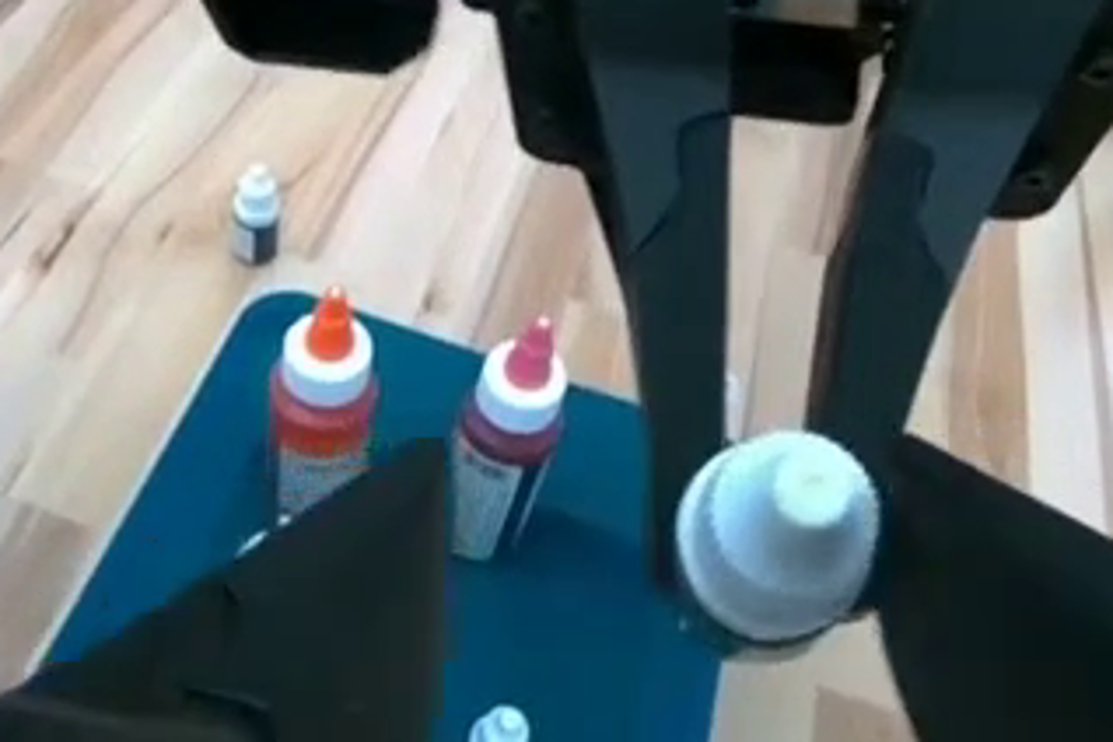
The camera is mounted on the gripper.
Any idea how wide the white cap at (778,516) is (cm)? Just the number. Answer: 1.8
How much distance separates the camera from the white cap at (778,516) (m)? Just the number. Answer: 0.096
